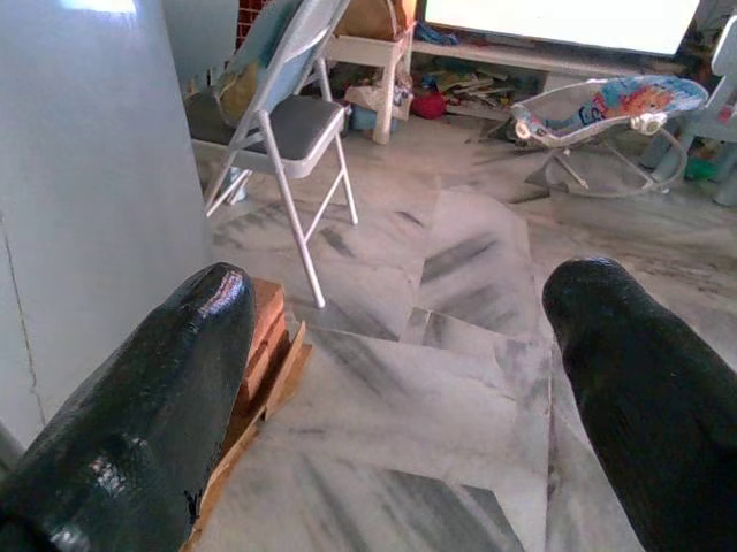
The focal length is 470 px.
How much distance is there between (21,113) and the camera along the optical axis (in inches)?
15.80

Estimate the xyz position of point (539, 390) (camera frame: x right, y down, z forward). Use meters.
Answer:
(0.383, 0.262, 1.023)

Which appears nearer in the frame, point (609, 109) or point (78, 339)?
point (78, 339)

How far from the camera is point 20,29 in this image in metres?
0.393

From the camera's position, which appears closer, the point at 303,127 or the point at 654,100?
the point at 303,127

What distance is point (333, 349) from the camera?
1072mm

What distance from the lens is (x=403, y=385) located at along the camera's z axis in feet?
3.307

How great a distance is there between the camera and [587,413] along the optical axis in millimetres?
85

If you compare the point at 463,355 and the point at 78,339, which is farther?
the point at 463,355

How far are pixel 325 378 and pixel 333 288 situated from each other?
0.294 metres

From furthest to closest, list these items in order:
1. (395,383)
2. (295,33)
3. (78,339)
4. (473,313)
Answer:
(473,313)
(395,383)
(295,33)
(78,339)

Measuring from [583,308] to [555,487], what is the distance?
0.926 metres

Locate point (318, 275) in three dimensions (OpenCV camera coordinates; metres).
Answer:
(-0.132, 0.008, 1.264)

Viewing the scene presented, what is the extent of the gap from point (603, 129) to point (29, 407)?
1728 millimetres

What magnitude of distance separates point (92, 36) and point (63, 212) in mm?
187

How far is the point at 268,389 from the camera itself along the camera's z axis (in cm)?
92.9

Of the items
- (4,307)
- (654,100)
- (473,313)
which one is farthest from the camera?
(654,100)

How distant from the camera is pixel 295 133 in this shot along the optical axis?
104.1 centimetres

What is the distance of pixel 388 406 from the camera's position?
3.171 ft

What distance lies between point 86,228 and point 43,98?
0.135 metres

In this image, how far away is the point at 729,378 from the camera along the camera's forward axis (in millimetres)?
64

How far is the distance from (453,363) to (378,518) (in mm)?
380

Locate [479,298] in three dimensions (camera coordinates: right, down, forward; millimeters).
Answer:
(302, 70, 1240)
